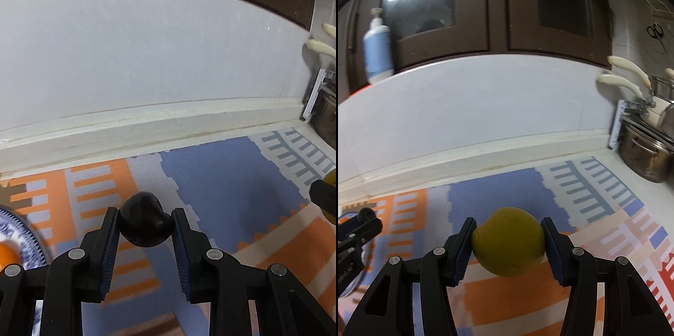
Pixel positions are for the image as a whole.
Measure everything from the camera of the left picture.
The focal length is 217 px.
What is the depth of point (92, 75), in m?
0.253
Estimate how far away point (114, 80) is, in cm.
26.9
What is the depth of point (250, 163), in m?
0.321
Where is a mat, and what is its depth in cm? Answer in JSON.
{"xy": [218, 174], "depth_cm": 29.8}
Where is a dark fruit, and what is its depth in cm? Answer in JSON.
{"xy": [145, 220], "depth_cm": 10.5}
